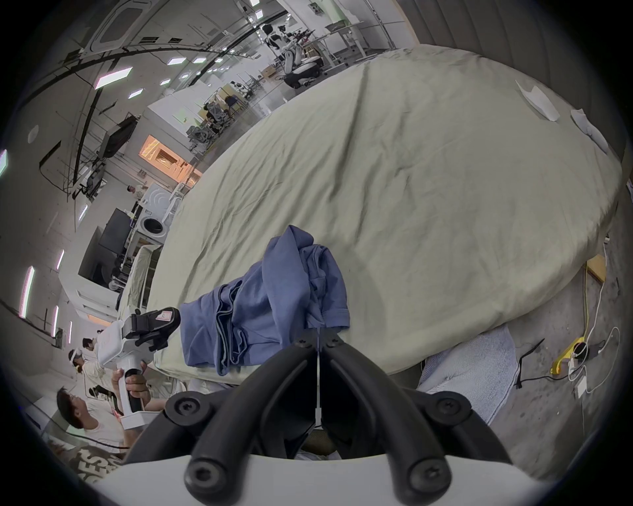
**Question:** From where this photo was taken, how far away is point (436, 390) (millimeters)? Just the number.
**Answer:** 143

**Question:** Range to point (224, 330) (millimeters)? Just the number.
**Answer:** 242

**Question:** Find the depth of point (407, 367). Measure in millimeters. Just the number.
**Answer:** 165

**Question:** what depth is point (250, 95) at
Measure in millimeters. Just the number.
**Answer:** 4983

